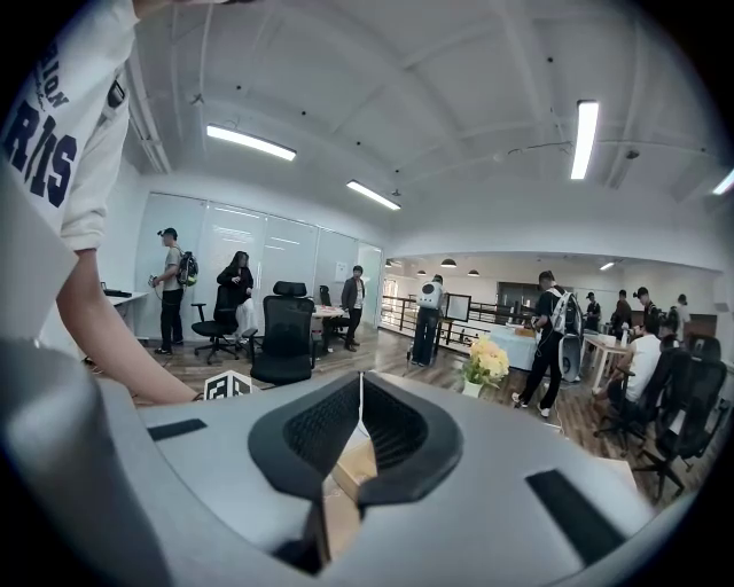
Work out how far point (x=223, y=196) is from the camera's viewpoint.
91.7 in.
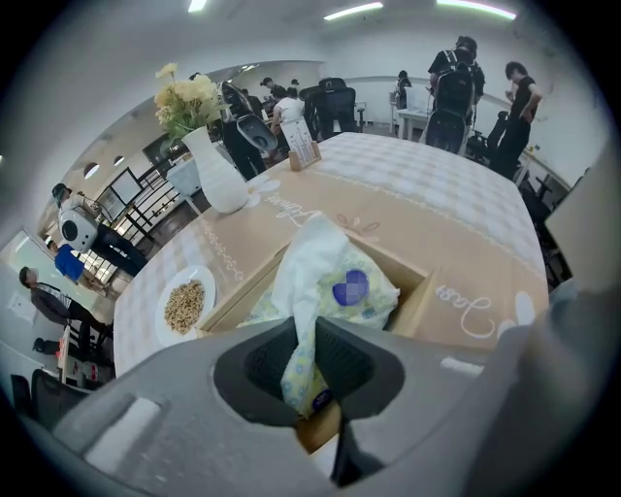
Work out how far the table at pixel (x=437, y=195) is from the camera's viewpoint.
9.7 in.
